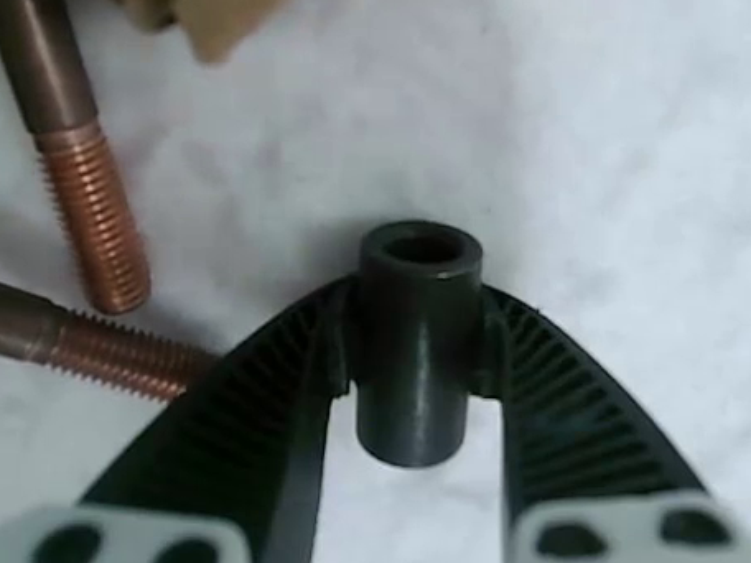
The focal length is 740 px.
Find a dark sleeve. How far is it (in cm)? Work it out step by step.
Location: (417, 344)
Edges: (416, 467), (423, 222)
Span in the image = √((423 - 416)² + (467 - 222)²) = 245 px
Actual span ≈ 3.9 cm
Depth = focal length · actual span / span in the image = 740 · 3.9 / 245 = 11.8 cm
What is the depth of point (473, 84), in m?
0.11
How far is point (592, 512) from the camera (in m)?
0.08
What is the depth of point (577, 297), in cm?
12.4
